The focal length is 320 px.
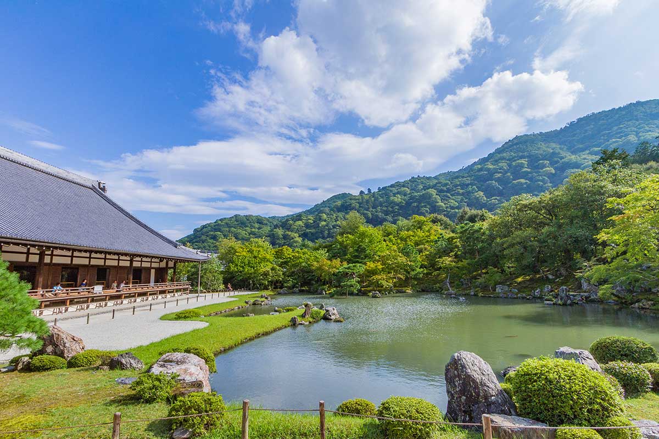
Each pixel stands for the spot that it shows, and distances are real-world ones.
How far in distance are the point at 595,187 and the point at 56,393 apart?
36.0 meters

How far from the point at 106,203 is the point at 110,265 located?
5.26m

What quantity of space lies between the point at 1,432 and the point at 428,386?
8.39 metres

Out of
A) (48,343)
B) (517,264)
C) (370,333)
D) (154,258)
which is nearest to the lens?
(48,343)

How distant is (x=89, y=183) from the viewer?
79.8 feet

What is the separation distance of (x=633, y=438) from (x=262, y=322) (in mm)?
14252

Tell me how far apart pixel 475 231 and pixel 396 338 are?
1116 inches

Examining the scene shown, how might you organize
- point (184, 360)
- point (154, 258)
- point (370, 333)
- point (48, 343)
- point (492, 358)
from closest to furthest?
point (184, 360), point (48, 343), point (492, 358), point (370, 333), point (154, 258)

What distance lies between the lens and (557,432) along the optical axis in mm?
4336

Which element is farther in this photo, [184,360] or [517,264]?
[517,264]

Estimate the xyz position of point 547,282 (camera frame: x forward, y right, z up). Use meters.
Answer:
(31.67, 21.76, -6.28)

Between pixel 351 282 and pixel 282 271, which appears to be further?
pixel 282 271

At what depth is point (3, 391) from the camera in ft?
21.0

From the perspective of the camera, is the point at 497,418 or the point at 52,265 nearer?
the point at 497,418

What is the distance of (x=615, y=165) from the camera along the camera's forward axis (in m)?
31.1

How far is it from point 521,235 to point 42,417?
36467 mm

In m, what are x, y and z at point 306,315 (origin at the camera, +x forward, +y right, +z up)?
(19.08, -1.40, -5.77)

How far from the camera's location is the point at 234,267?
132 ft

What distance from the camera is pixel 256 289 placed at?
4112 centimetres

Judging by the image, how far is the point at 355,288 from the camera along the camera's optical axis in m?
35.6

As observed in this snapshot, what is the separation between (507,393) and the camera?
5984 mm

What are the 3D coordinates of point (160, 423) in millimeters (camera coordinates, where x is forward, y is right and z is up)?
(5234, -2798, -3370)

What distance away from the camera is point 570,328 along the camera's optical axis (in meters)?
14.8
